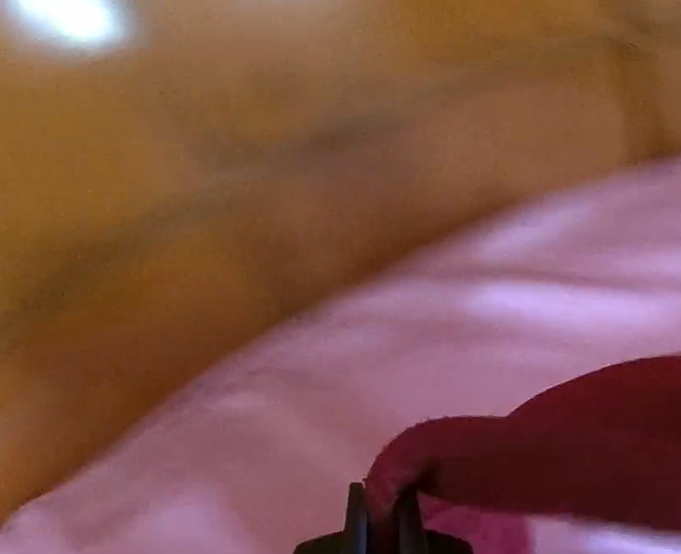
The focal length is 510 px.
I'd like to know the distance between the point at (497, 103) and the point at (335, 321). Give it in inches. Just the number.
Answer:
7.9
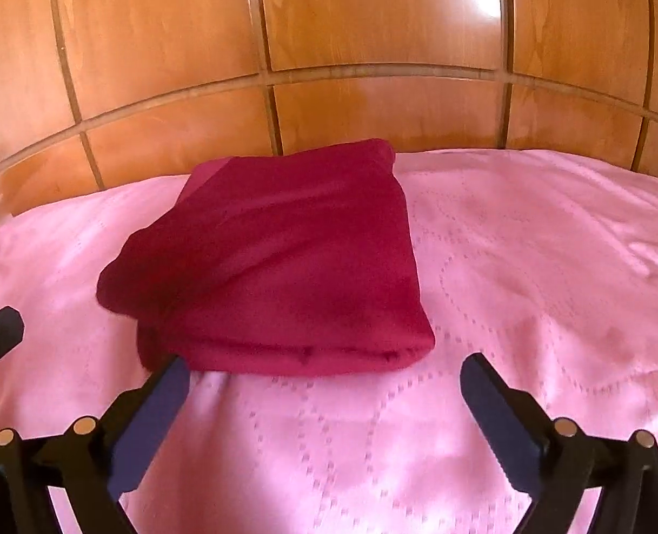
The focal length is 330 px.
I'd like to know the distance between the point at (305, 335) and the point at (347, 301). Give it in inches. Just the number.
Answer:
1.2
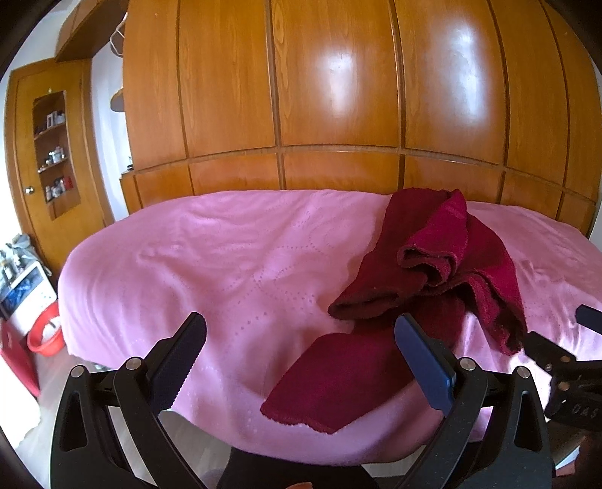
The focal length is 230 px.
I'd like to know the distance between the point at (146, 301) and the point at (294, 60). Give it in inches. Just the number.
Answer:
29.0
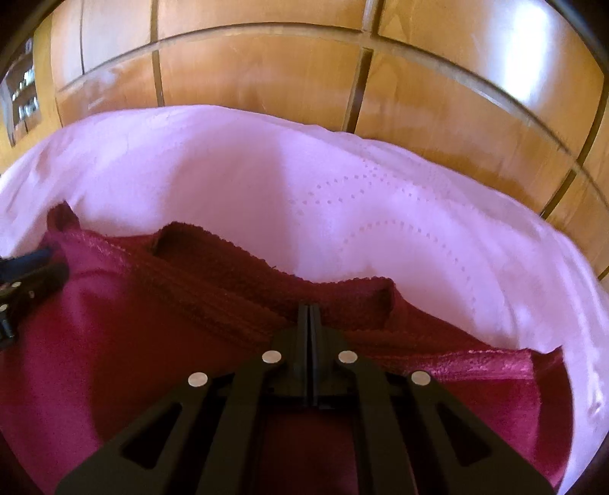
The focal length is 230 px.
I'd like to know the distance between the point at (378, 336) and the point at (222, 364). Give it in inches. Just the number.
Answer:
2.8
